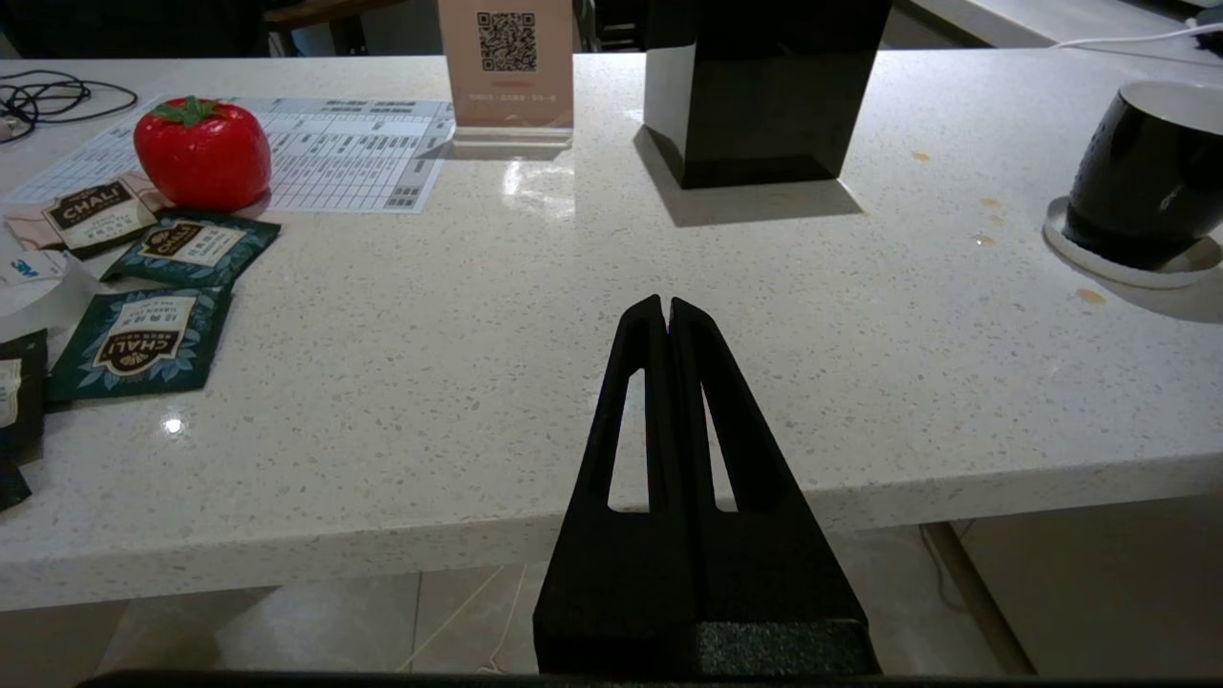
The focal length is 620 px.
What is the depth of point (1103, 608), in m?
0.819
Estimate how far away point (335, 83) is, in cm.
64.0
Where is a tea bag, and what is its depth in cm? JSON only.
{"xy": [141, 347], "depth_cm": 33.1}
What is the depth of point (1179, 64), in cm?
72.8
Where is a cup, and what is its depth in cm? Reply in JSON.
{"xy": [1144, 211], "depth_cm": 38.1}
